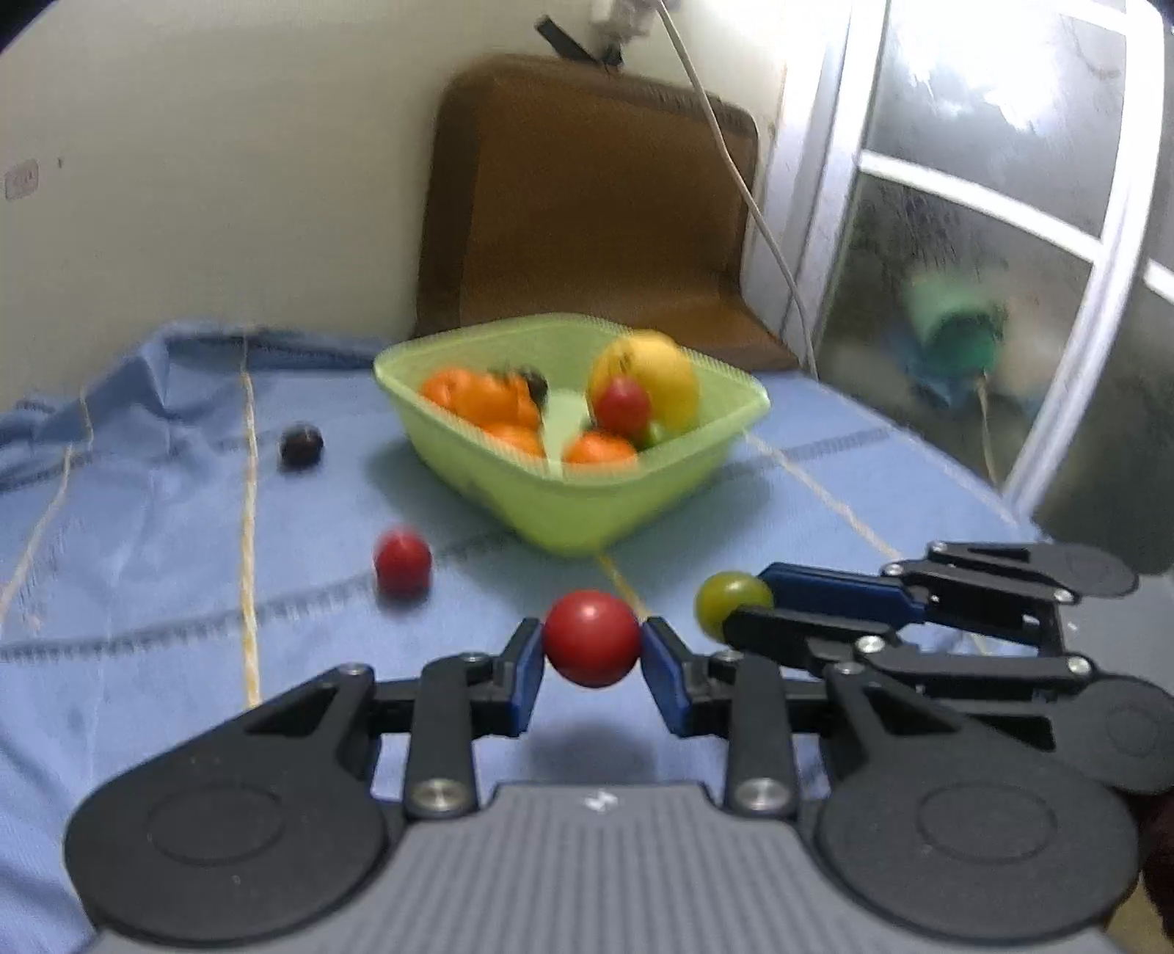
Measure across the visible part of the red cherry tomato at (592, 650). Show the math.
Real size ≈ 2.6 cm
Opposite edges: (592, 589), (592, 688)
Apparent size = 688 - 589 = 99 px
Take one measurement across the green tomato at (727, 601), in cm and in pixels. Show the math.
Real size ≈ 2.4 cm
Opposite edges: (698, 622), (759, 579)
Apparent size = √((759 - 698)² + (622 - 579)²) = 75 px
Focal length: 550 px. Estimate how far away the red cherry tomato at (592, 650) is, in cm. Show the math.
Distance from the camera = focal length × real size / apparent size = 550 × 2.6 / 99 = 14.4 cm
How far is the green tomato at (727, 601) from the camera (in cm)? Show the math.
Distance from the camera = focal length × real size / apparent size = 550 × 2.4 / 75 = 17.6 cm
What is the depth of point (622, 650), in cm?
13.5
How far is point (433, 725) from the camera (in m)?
0.08
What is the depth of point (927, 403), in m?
0.53
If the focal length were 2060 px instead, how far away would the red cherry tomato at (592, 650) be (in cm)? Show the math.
Distance from the camera = focal length × real size / apparent size = 2060 × 2.6 / 99 = 54.1 cm
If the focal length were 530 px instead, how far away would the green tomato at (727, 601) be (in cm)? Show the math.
Distance from the camera = focal length × real size / apparent size = 530 × 2.4 / 75 = 17.0 cm
